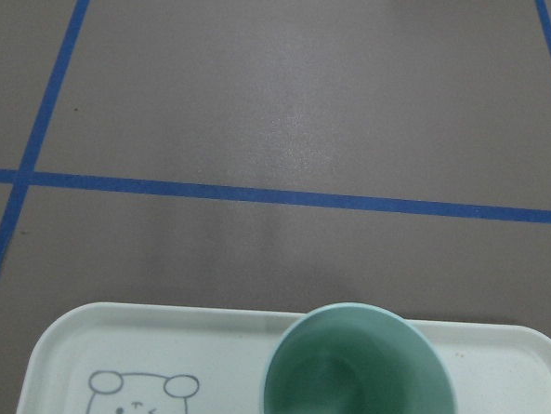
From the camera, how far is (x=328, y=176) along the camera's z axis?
32.6 centimetres

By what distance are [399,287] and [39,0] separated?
0.363m

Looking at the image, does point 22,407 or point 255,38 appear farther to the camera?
point 255,38

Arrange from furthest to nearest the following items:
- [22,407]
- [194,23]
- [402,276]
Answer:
[194,23] > [402,276] > [22,407]

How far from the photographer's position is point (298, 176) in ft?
1.064

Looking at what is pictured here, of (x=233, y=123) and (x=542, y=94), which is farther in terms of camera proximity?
(x=542, y=94)

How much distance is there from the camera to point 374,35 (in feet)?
1.191

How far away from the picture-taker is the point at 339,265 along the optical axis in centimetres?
30.8

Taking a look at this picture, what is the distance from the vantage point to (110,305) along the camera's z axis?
28.5cm

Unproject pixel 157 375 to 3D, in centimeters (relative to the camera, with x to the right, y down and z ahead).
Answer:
(-7.6, 10.8, 27.7)

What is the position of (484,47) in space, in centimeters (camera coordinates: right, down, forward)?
(18.0, -13.7, 36.7)

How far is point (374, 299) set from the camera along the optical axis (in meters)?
0.304

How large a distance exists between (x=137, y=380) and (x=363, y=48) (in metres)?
0.304

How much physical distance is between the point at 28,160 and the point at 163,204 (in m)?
0.104

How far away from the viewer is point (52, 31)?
343 mm

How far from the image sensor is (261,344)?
0.939 ft

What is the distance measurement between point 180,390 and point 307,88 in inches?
9.43

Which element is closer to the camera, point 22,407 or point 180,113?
point 22,407

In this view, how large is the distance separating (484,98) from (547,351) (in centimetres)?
20.0

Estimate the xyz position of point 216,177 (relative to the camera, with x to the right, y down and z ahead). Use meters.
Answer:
(-0.044, -0.022, 0.319)

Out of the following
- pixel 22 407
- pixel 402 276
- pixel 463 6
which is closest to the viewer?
pixel 22 407

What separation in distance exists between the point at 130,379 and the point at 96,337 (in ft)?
0.116

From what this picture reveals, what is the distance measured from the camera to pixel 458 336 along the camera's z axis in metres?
0.296
